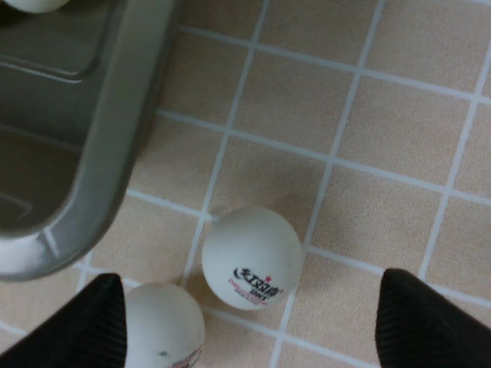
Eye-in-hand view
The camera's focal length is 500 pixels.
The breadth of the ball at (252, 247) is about 39 mm.
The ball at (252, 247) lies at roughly 186 mm from the camera.
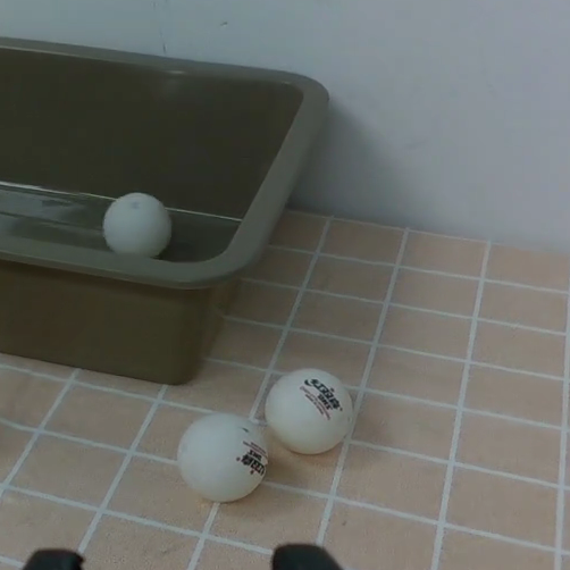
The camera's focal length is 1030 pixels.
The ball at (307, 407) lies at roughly 466 mm from the camera.
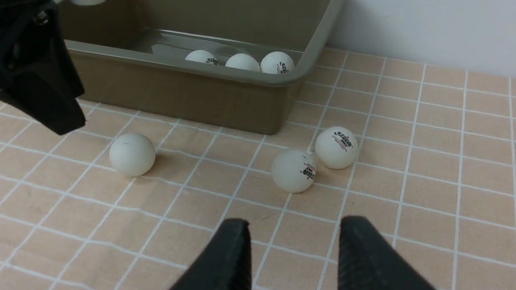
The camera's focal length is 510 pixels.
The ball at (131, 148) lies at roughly 463 mm from the camera.
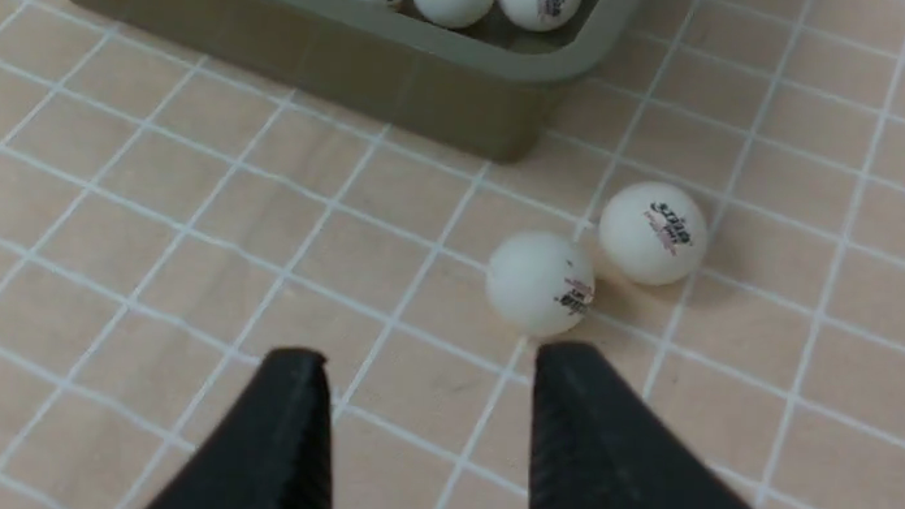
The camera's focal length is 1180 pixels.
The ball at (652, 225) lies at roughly 440 mm from the camera.
